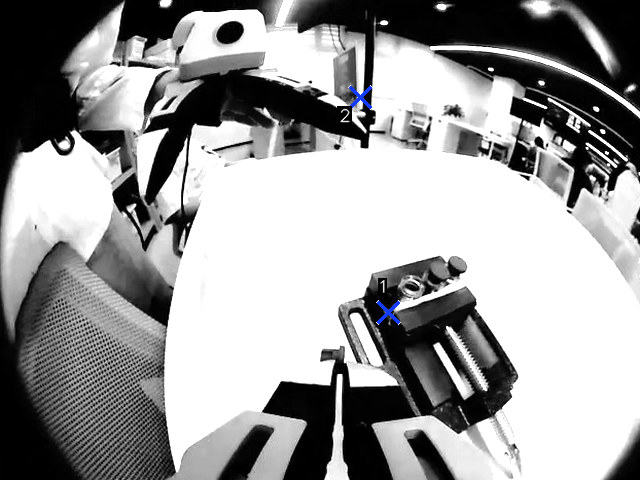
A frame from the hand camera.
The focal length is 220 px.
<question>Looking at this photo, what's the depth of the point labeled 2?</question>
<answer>0.614 m</answer>
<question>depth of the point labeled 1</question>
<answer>0.162 m</answer>
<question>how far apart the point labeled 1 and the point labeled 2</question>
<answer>0.711 m</answer>
